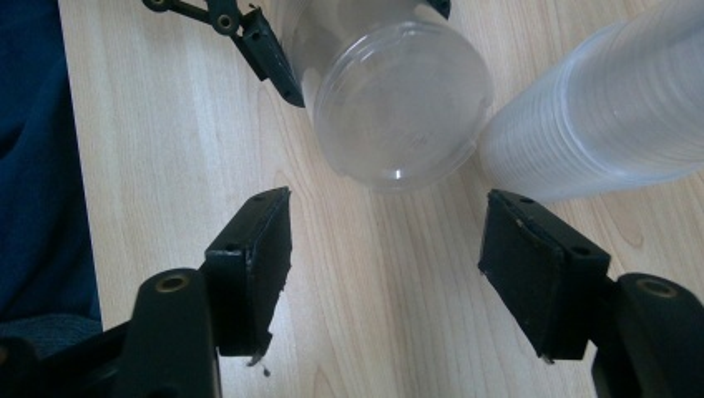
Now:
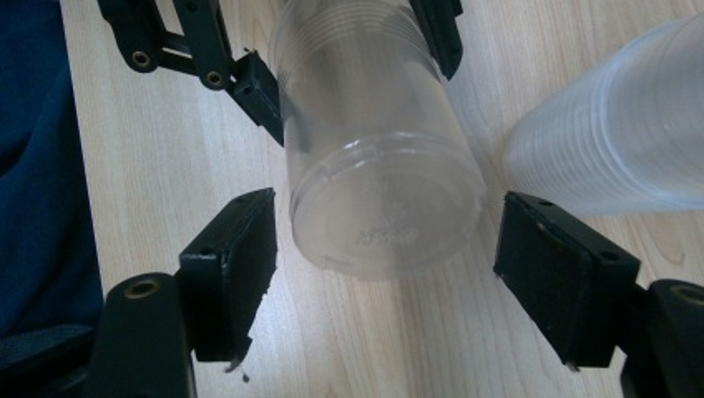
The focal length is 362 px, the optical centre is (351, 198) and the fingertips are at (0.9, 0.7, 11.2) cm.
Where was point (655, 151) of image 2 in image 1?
[608, 134]
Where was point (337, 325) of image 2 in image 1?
[326, 307]
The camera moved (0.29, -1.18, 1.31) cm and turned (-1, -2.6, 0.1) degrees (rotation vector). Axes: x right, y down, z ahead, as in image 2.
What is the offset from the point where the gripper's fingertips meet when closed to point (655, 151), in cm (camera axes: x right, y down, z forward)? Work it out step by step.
In image 1: (608, 134)
Lens distortion: small
Without the rotation = (608, 134) rotated by (1, 2.6, -0.1) degrees = (634, 125)
Shift in y = 125 − 151 = -26 px
Pixels from centre = 125 − 198 = -73 px
Depth = (focal length × move down − pixels from centre × move ahead) / shift = (362 × (-1.18) − (-73) × 1.31) / (-26) = (-427.16 − (-95.63)) / (-26) = -331.53 / (-26) = 12.8 cm
Right of the camera = (x − centre x) × depth / focal length = (655 − 351) × 12.8 / 362 = 10.7 cm
Down from the camera = (y − centre y) × depth / focal length = (151 − 198) × 12.8 / 362 = -1.7 cm
Offset = (right, down, depth) − fingertips = (10.7, -1.7, 12.8) − (0.9, 0.7, 11.2) = (9.8, -2.4, 1.6) cm
If I closed now, would that point be between the fingertips? no
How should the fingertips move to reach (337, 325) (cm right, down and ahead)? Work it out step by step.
In image 1: (326, 307)
Lens distortion: small
Without the rotation = (326, 307) rotated by (1, 2.6, -0.1) degrees = (343, 300)
Shift in y = 300 − 325 = -25 px
Pixels from centre = 300 − 198 = 102 px
Depth = (focal length × move down − pixels from centre × move ahead) / shift = (362 × (-1.18) − 102 × 1.31) / (-25) = (-427.16 − 133.62) / (-25) = -560.78 / (-25) = 22.4 cm
Right of the camera = (x − centre x) × depth / focal length = (337 − 351) × 22.4 / 362 = -0.9 cm
Down from the camera = (y − centre y) × depth / focal length = (325 − 198) × 22.4 / 362 = 7.9 cm
Offset = (right, down, depth) − fingertips = (-0.9, 7.9, 22.4) − (0.9, 0.7, 11.2) = (-1.8, 7.2, 11.2) cm
If I closed now, would that point be between the fingertips? no
